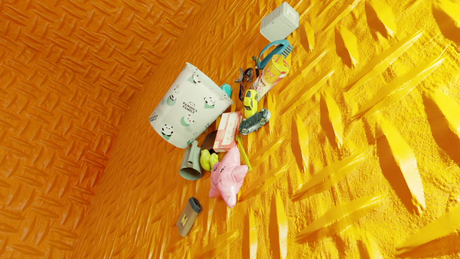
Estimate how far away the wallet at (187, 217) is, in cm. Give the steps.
Edges: (197, 199), (179, 233)
True span across the view ≈ 13.0 cm
Span in pixels = √((197 − 179)² + (233 − 199)²) = 38 px
Focal length ≈ 330 px
Depth = focal length × true span ÷ span in pixels = 330 × 13.0 ÷ 38 = 112.9 cm
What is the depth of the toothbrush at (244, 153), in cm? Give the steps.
Edges: (236, 135), (250, 171)
True span across the view ≈ 12.1 cm
Span in pixels = √((250 − 236)² + (171 − 135)²) = 39 px
Depth = focal length × true span ÷ span in pixels = 330 × 12.1 ÷ 39 = 102.4 cm
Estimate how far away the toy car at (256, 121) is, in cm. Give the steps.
Edges: (238, 130), (270, 113)
True span across the view ≈ 11.5 cm
Span in pixels = √((270 − 238)² + (130 − 113)²) = 36 px
Depth = focal length × true span ÷ span in pixels = 330 × 11.5 ÷ 36 = 105.4 cm
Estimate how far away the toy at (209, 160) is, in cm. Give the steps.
Edges: (206, 149), (206, 171)
True span across the view ≈ 7.7 cm
Span in pixels = 171 − 149 = 22 px
Depth = focal length × true span ÷ span in pixels = 330 × 7.7 ÷ 22 = 115.5 cm
